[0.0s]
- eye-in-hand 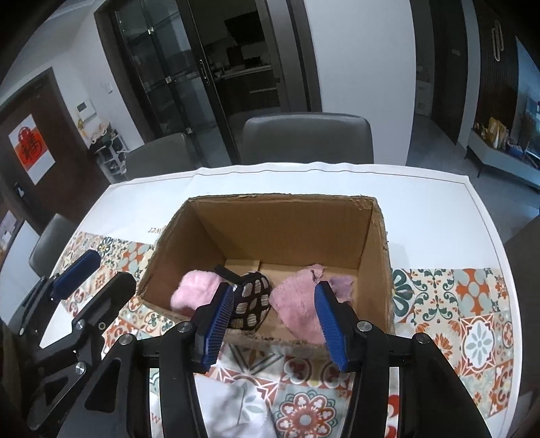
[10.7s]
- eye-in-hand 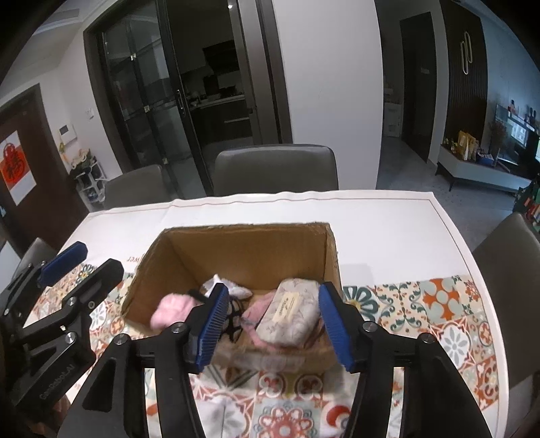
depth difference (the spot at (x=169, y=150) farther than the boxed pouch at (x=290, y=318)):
126.4 centimeters
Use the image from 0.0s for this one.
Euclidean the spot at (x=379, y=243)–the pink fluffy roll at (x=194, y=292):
18.9 centimeters
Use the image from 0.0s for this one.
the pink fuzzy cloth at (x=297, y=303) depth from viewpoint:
25.3 centimeters
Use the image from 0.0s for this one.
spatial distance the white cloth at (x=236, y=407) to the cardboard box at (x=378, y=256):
26.2 centimeters
